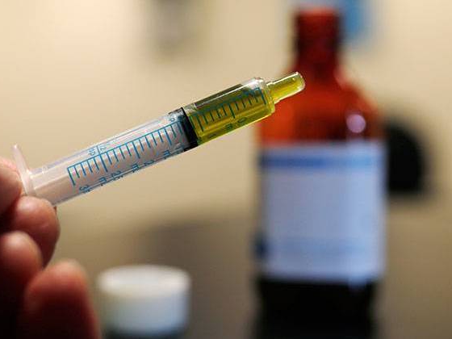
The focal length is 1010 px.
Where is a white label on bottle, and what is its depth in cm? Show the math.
Location: (323, 212)
Edge pixels: (318, 280), (326, 144)
Size in the image = sqrt((326 - 318)^2 + (280 - 144)^2) = 136 px
True size: about 6.0 cm
Depth = focal length * true size / size in the image = 1010 * 6.0 / 136 = 44.6 cm
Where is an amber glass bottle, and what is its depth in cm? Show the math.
Location: (320, 187)
Edge pixels: (320, 320), (322, 8)
Size in the image = sqrt((322 - 320)^2 + (320 - 8)^2) = 312 px
True size: about 14.0 cm
Depth = focal length * true size / size in the image = 1010 * 14.0 / 312 = 45.3 cm
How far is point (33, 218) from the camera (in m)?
0.319
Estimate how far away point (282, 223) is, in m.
0.456
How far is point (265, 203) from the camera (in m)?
0.464
